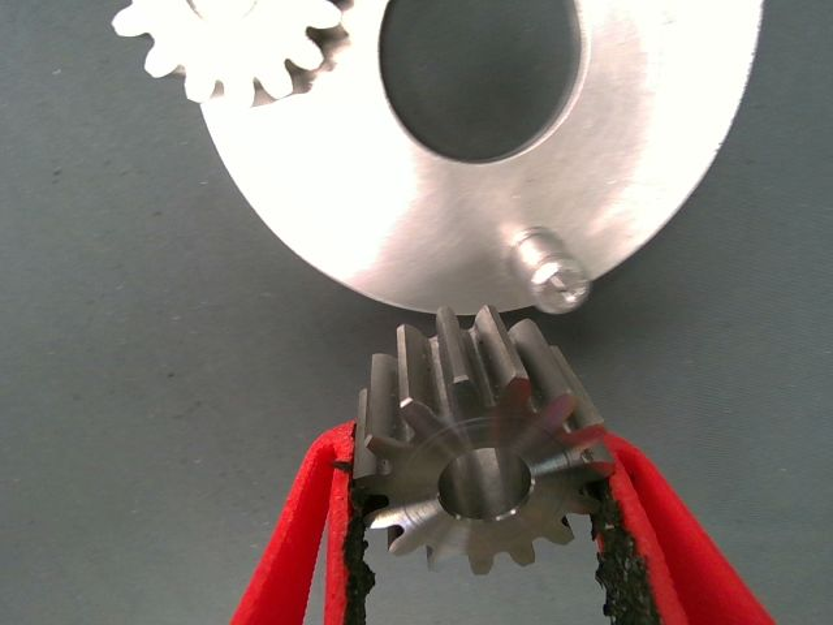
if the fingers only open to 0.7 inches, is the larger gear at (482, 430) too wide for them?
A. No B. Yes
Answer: B
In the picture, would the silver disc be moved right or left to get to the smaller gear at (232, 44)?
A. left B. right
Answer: A
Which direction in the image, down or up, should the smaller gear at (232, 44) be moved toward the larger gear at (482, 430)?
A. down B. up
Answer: A
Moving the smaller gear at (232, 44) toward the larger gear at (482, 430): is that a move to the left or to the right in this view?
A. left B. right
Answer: B
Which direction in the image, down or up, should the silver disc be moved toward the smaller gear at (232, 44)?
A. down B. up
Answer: B
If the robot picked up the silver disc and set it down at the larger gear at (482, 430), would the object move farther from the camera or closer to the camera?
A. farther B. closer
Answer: B
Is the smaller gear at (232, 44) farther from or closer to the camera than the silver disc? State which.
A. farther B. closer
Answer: B
